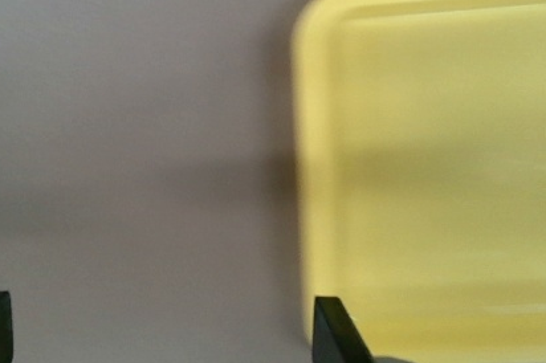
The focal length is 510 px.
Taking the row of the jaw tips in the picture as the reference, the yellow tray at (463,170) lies above it.
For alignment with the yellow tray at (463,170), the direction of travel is right.
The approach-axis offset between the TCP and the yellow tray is 179 mm.
